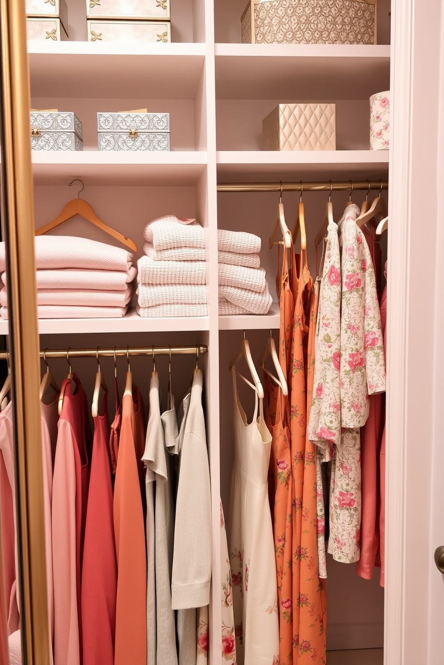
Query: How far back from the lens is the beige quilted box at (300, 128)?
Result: ~2.37m.
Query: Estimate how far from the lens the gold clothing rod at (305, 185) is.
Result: ~2.49m.
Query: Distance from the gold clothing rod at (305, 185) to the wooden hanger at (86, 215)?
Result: ~0.74m.
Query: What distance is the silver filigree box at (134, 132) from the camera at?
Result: ~2.31m.
